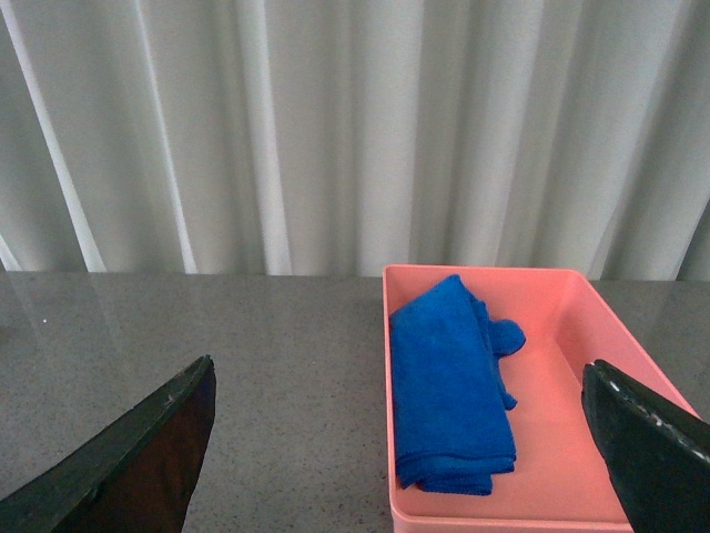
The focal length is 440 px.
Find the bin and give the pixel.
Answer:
(576, 488)

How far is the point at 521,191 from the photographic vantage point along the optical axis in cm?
66.2

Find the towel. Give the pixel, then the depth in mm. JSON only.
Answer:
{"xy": [453, 383], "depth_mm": 420}

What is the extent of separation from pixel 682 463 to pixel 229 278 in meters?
0.718

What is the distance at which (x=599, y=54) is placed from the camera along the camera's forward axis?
1.878 feet

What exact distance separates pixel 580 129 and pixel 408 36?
0.916ft

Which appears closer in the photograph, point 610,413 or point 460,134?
point 610,413

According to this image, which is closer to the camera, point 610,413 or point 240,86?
point 610,413

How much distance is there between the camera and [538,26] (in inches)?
20.73

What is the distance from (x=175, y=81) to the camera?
1.934 ft

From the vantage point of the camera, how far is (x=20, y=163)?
2.214 ft

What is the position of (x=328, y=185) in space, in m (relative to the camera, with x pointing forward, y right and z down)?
(0.686, -0.041, -0.133)

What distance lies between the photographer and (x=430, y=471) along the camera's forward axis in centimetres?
36.8

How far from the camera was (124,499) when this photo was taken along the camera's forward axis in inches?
2.66

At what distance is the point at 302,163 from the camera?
2.130 ft

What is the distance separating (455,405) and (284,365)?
0.744 ft

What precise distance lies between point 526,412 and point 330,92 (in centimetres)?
48.0

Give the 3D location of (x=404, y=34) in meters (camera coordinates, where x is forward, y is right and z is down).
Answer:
(0.553, 0.062, -0.298)

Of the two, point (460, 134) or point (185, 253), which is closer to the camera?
point (460, 134)
